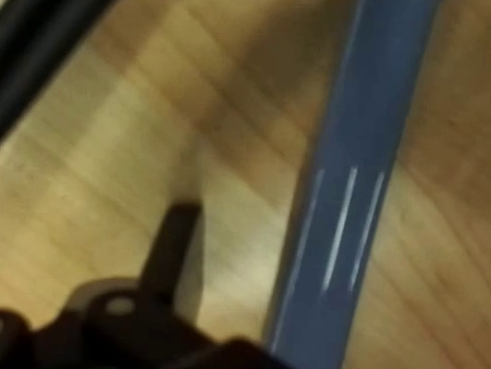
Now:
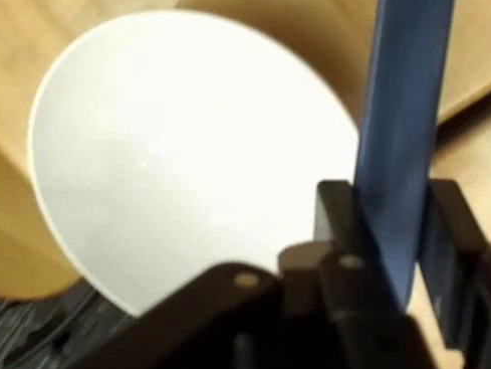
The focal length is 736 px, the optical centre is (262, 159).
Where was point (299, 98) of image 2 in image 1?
out of view
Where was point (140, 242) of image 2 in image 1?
out of view
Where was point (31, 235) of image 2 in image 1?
out of view
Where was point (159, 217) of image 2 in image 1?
out of view
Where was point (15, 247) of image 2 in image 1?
out of view
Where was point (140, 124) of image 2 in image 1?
out of view
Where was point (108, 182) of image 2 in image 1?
out of view
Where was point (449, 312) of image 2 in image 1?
on the gripper
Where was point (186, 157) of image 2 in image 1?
out of view
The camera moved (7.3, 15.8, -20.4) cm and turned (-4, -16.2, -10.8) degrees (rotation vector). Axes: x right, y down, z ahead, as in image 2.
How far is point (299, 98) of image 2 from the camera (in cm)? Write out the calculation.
In image 1: out of view, so can't triangulate
Estimated depth ≈ 38.7 cm
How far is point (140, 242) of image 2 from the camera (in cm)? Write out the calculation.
In image 1: out of view, so can't triangulate
Estimated depth ≈ 41.3 cm
